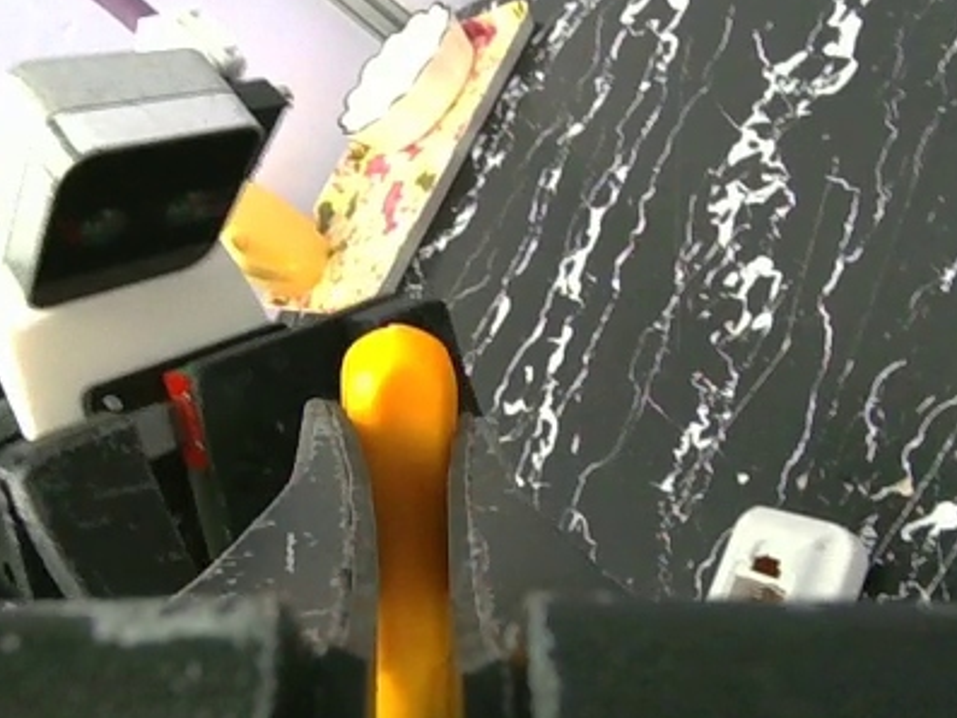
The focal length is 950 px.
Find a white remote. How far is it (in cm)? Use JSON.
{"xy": [787, 557], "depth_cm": 31.8}
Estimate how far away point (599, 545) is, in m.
0.41
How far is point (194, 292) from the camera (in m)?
0.20
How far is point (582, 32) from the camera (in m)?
0.69
